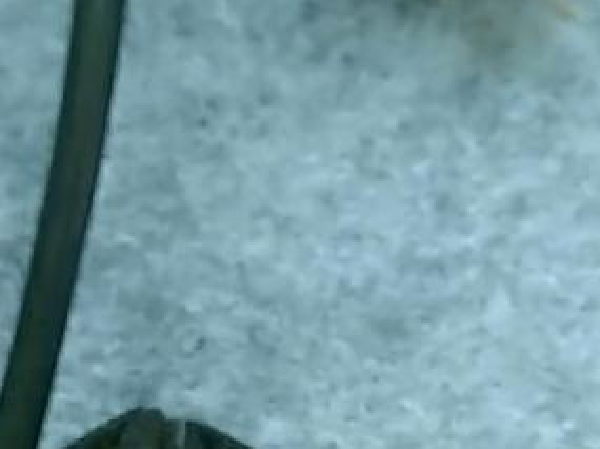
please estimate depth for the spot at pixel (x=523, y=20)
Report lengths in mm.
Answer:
102 millimeters
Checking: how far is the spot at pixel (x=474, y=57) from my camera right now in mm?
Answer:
103 millimeters
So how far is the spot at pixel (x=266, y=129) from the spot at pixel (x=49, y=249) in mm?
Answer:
28 millimeters
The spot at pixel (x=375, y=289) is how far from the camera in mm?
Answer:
112 millimeters
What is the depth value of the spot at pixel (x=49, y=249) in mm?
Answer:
106 millimeters
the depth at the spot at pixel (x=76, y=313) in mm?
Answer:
111 millimeters
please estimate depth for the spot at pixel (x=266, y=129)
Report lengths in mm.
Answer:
104 millimeters
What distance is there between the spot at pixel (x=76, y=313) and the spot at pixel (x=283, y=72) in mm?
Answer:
37 millimeters
